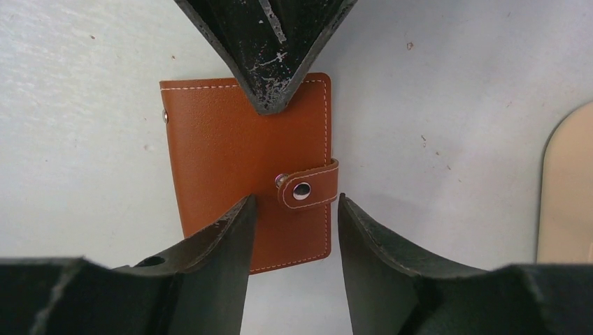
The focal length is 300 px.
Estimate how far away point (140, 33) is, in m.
0.134
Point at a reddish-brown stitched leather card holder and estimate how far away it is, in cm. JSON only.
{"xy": [236, 146], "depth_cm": 14.1}
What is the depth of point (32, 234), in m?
0.148
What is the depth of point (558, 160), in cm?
20.5
